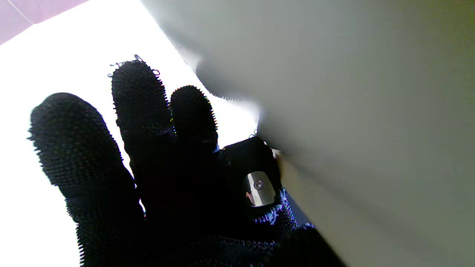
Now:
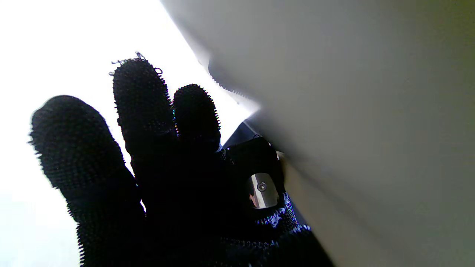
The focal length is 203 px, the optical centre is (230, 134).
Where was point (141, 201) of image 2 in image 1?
moved
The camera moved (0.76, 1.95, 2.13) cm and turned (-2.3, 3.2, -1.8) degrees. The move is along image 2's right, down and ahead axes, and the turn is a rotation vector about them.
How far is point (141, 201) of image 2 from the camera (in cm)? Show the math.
In image 1: it moved, so can't triangulate
Estimated depth ≈ 8.7 cm
